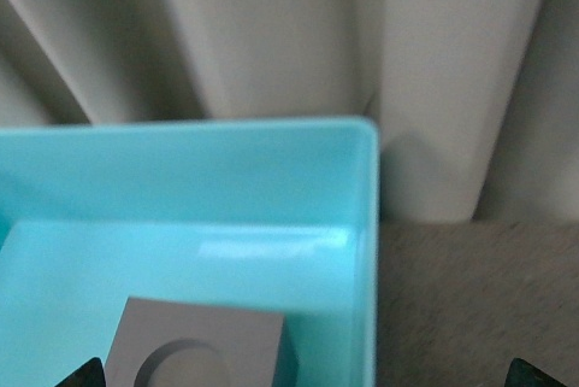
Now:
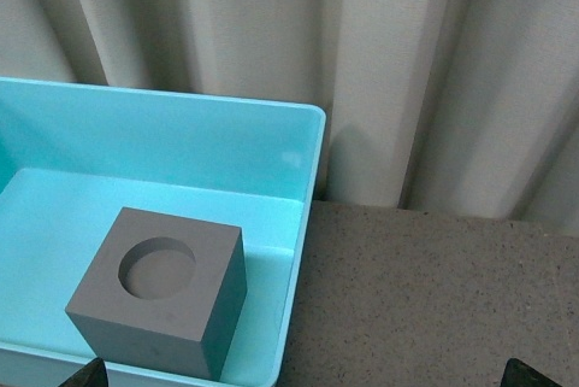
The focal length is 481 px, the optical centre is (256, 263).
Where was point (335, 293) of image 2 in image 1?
[410, 354]
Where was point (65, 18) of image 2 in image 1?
[24, 50]
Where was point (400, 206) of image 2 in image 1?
[475, 217]
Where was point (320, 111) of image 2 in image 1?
[369, 127]
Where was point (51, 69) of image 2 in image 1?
[21, 113]
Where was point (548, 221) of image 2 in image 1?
out of view
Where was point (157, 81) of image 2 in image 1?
[152, 107]
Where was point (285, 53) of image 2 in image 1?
[313, 54]
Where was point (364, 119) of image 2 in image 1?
[428, 127]
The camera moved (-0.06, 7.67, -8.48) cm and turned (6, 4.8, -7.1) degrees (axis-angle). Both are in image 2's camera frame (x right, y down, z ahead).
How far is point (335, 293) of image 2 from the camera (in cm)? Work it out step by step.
In image 1: (410, 354)
Lens distortion: small
Without the rotation = (410, 354) rotated by (-6, -4.8, 7.1) degrees = (355, 421)
Parallax in y = 421 - 293 = 128 px
Pixels from centre = 421 - 263 = 158 px
Depth = (focal length * move down - pixels from centre * move ahead) / parallax = (481 * 7.67 - 158 * (-8.48)) / 128 = (3689.27 - (-1339.84)) / 128 = 5029.11 / 128 = 39.3 cm
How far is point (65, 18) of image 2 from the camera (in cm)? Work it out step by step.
In image 1: (24, 50)
Lens distortion: small
Without the rotation = (24, 50) rotated by (-6, -4.8, 7.1) degrees = (9, 71)
Parallax in x = 9 - 65 = -56 px
Pixels from centre = 9 - 256 = -247 px
Depth = (focal length * move right - pixels from centre * move ahead) / parallax = (481 * (-0.06) - (-247) * (-8.48)) / (-56) = (-28.86 - 2094.56) / (-56) = -2123.42 / (-56) = 37.9 cm
